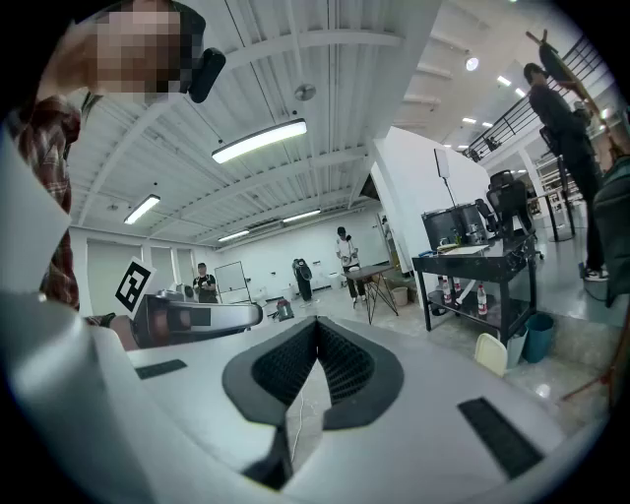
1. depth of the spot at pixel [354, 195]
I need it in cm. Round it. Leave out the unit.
430
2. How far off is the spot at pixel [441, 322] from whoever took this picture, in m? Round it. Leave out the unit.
1.35
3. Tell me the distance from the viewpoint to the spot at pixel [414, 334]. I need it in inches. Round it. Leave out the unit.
54
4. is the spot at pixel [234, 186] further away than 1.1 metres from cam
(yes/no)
yes
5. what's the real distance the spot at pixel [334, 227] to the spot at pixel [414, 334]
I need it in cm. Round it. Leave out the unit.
395
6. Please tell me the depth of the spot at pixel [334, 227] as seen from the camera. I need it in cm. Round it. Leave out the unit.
495
